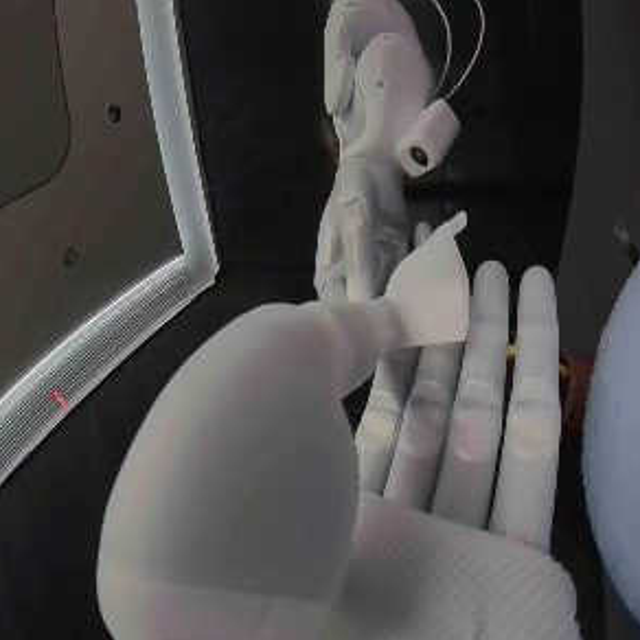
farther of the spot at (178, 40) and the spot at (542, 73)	The spot at (178, 40).
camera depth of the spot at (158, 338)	126.9 centimetres.
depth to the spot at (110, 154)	102.9 centimetres.
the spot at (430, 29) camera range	70.1 centimetres.
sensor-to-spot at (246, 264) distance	154.8 centimetres.
